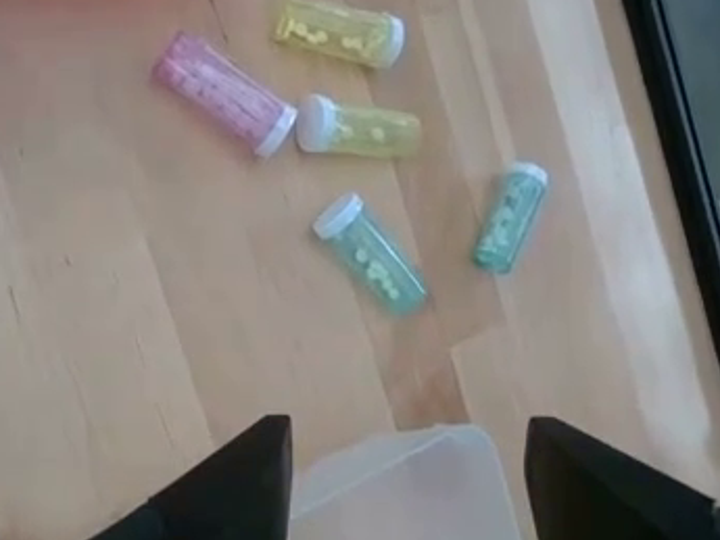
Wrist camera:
In your own frame, how far and which ways do you need to move to touch the bottle at (360, 130)? 0.3 inches left, 1.2 inches up and 9.6 inches forward in the gripper frame.
State the distance between the gripper fingertips and the white cap at (341, 213). roughly 8.7 inches
how far left or right do the fingers have to go to be in line with the pink vial 3.2 inches left.
If the hand keeps moving straight where it points, how far until the fingertips are level with the pink vial? Something like 8.5 inches.
